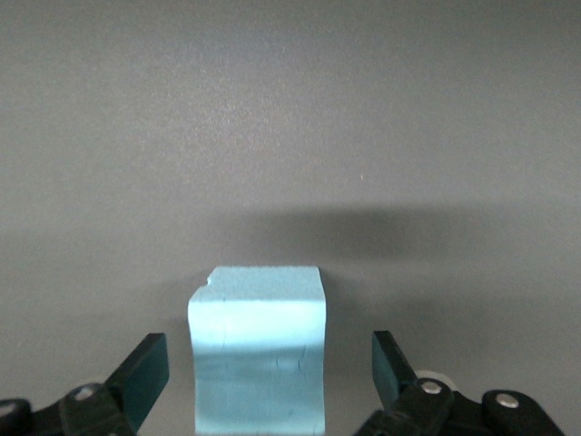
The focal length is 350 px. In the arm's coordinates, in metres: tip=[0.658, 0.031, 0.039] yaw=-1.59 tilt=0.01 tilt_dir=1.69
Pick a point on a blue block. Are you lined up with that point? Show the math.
Blue block: at (258, 350)
Going straight down, the gripper lands at: (271, 355)
Gap right in the image ≈ -0.003 m
Gap up in the image ≈ 0.013 m
Image right, in the arm's axes = (cos(yaw), sin(yaw)) = (cos(-1.59), sin(-1.59)) = (-0.019, -1.000)
Image up, in the arm's axes = (-sin(yaw), cos(yaw)) = (1.000, -0.019)
Move = gap right × image right + gap up × image up = -0.003 × (-0.019, -1.000) + 0.013 × (1.000, -0.019) = (0.013, 0.003) m
New position = tip + move = (0.658, 0.031) + (0.013, 0.003) = (0.671, 0.034) m
Length of the move = √(0.013² + 0.003²) = 0.013 m
Lined up (within 0.02 m)? 0.013 < 0.02, so yes
